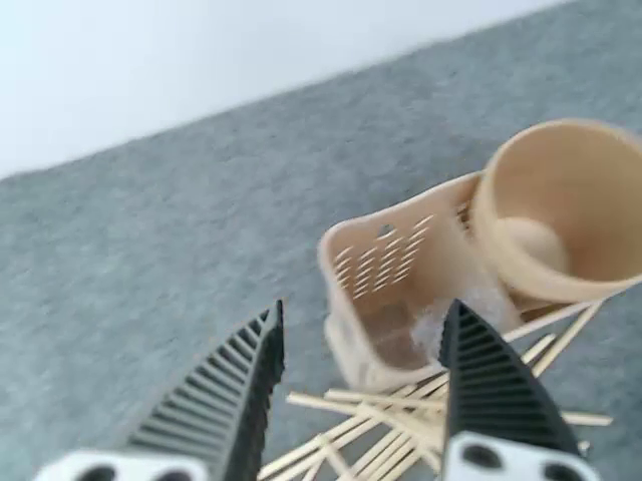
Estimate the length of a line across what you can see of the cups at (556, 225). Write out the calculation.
Actual span ≈ 7.8 cm
Edges: (556, 120), (556, 301)
Apparent span = 301 - 120 = 181 px
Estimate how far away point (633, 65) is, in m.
0.451
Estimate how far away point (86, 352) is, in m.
0.346
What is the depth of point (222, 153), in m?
0.418
